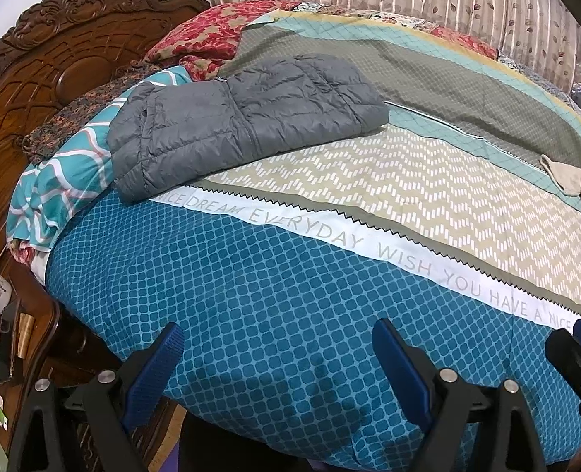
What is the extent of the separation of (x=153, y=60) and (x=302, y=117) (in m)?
0.652

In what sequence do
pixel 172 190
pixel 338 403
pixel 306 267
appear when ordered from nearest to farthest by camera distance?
1. pixel 338 403
2. pixel 306 267
3. pixel 172 190

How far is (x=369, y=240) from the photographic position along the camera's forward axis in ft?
0.949

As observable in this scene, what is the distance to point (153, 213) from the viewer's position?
0.363m

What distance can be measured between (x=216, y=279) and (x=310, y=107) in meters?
0.336

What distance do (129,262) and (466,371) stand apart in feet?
1.429

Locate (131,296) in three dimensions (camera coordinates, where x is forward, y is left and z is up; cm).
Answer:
(26.5, 19.7, -7.3)

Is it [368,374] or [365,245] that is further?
[365,245]

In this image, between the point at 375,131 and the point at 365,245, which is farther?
the point at 375,131

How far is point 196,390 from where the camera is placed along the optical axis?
20.3 centimetres

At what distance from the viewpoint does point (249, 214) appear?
0.333 metres

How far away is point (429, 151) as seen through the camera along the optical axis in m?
0.417

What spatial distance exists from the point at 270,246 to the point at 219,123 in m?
0.239

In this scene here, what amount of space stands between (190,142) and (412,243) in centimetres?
35.4

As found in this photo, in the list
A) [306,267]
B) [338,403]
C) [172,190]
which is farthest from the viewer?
[172,190]

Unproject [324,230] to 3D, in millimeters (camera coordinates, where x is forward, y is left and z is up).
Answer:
(302, -41, 7)

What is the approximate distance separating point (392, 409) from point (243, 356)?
14.9 cm

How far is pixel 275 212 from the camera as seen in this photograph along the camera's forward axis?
33.0cm

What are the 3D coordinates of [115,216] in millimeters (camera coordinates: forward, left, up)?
(374, 309, 39)

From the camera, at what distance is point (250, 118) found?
0.398 metres

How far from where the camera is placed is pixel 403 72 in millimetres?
513

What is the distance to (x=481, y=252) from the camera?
27.5 cm
